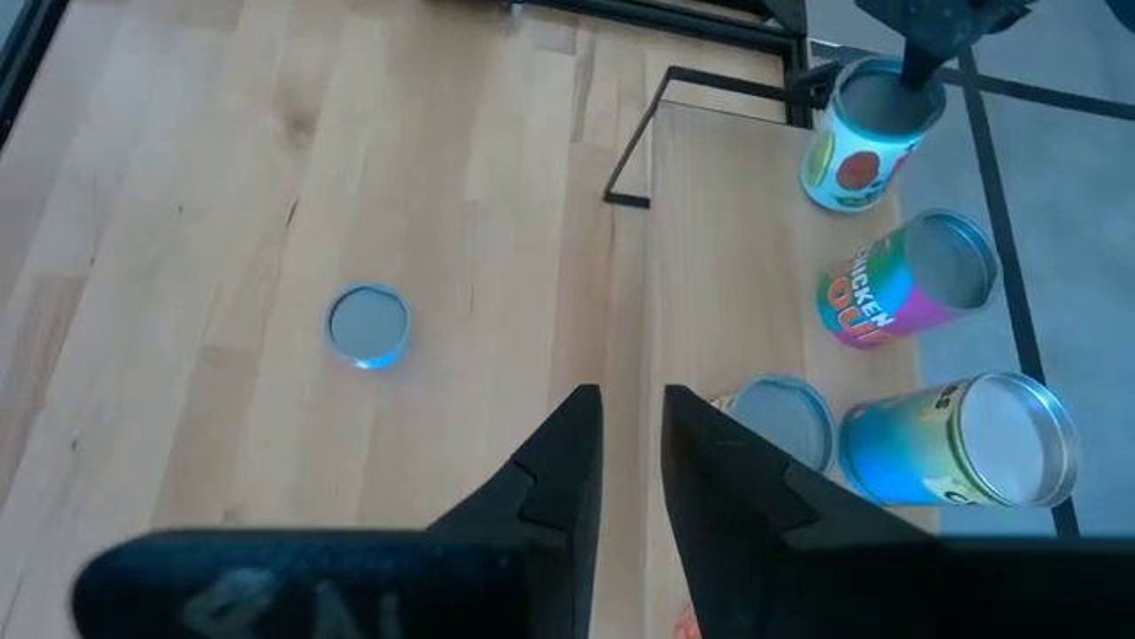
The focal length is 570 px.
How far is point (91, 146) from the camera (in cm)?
48.7
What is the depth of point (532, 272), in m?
0.528
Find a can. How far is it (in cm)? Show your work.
Pixel: (967, 442)
Edges: (958, 504), (959, 383)
Apparent size = √((959 - 958)² + (504 - 383)²) = 121 px
Physical size ≈ 6.4 cm
Distance from the camera = focal length × physical size / apparent size = 570 × 6.4 / 121 = 30.1 cm
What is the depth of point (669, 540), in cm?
33.2
